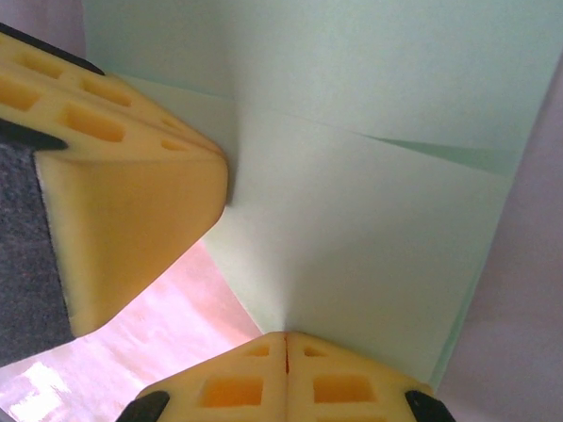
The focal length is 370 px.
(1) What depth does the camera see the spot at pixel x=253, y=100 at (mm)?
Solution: 76 millimeters from the camera.
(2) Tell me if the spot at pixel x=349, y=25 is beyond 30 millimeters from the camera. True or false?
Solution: True
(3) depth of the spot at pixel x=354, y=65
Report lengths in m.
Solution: I'd estimate 0.06 meters.
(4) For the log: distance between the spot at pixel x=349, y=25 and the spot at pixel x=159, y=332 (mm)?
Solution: approx 105 millimeters
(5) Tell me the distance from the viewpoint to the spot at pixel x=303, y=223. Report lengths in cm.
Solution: Looks like 8 centimeters.
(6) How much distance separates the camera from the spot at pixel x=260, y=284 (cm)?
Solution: I'd say 9 centimeters.
